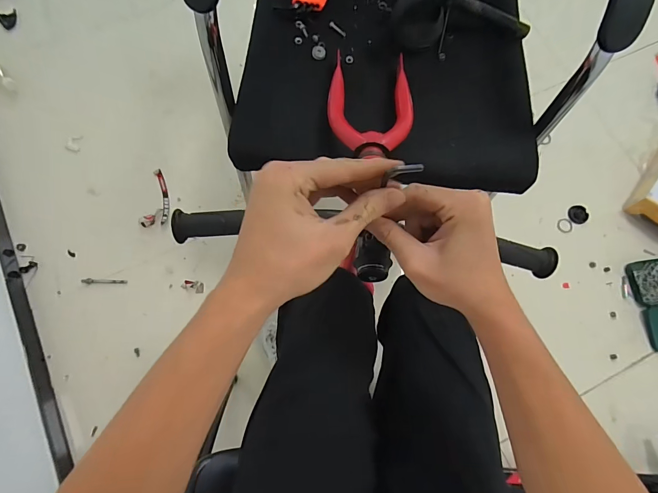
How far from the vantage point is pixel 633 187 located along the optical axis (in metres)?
1.01

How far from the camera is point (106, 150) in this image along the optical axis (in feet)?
3.18

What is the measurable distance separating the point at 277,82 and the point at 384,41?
0.19 m

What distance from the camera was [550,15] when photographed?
3.448 ft

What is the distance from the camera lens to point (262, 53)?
0.57 meters

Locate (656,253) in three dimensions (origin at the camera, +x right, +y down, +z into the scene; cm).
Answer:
(91.1, 1.9, 96.7)

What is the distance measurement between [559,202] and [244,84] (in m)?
0.92

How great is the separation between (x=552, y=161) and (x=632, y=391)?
2.143ft

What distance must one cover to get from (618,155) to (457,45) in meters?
0.76

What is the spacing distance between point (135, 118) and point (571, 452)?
3.666 ft

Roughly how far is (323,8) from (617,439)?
1191 mm

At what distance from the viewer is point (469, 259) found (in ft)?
0.80

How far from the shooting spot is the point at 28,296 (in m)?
0.88

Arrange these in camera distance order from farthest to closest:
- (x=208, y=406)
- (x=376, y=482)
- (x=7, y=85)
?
(x=7, y=85), (x=376, y=482), (x=208, y=406)

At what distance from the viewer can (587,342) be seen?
36.09 inches

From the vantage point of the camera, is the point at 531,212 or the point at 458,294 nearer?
the point at 458,294

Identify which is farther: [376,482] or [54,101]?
[54,101]

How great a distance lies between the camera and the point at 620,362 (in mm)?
903

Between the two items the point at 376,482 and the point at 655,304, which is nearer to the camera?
the point at 376,482

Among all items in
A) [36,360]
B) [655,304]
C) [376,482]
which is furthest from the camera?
[655,304]

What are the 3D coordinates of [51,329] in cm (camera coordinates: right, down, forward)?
(-70.0, 20.9, 87.9)

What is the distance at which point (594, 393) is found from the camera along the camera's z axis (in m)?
0.88

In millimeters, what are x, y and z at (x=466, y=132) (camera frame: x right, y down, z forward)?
(210, -174, 531)
